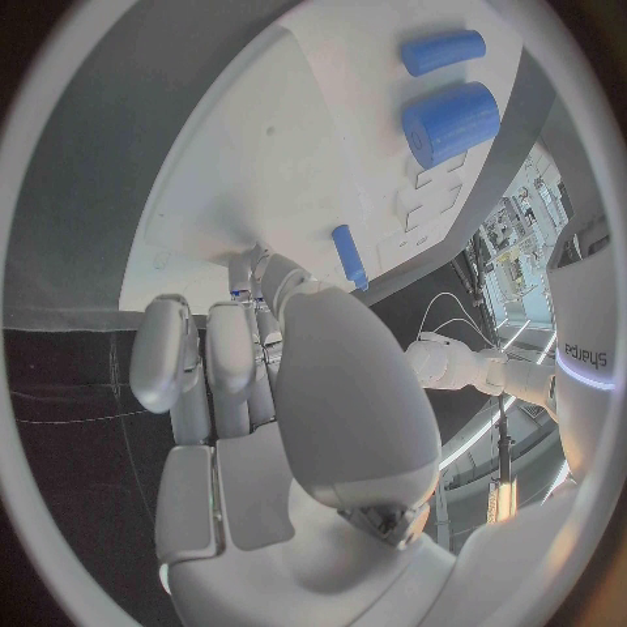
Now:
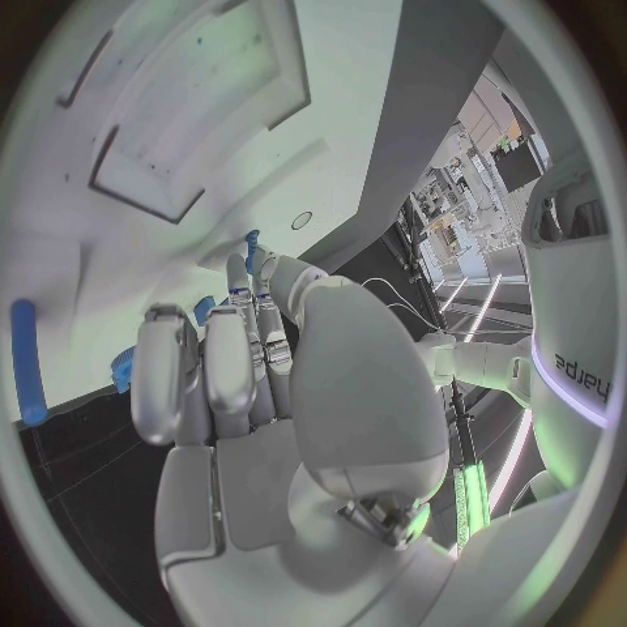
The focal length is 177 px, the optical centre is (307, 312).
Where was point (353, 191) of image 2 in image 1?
[446, 227]
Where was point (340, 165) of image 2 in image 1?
[446, 216]
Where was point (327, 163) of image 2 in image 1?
[441, 215]
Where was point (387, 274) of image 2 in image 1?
[454, 292]
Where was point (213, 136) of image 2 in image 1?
[428, 210]
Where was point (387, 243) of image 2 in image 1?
[456, 268]
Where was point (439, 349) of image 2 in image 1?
[492, 361]
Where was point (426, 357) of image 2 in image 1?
[480, 366]
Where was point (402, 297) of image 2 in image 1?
[467, 313]
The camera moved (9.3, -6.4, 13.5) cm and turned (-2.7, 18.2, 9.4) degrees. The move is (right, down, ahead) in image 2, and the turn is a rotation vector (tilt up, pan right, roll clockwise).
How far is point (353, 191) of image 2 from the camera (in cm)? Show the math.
Match in image 1: (446, 227)
Lens distortion: too large to triangulate
Depth by eye ~ 18.4 cm
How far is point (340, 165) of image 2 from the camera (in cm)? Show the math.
Match in image 1: (446, 216)
Lens distortion: too large to triangulate
Depth by eye ~ 12.7 cm
